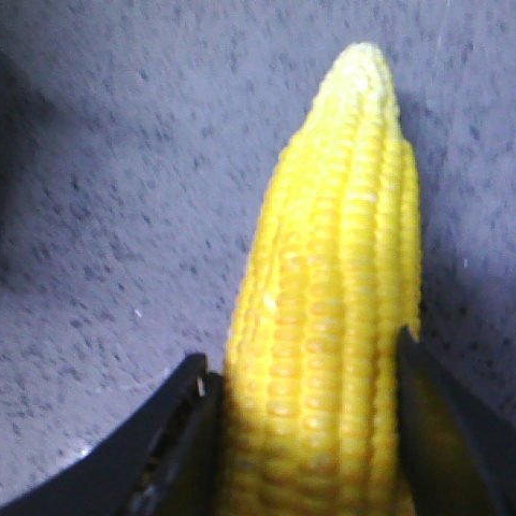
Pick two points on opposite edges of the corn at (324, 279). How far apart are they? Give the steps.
Actual size ≈ 4.0 cm
Edge pixels: (245, 277), (419, 283)
Size in the image = √((419 − 245)² + (283 − 277)²) = 174 px
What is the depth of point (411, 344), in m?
0.10
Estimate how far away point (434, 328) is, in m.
0.17
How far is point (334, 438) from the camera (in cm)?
8.9
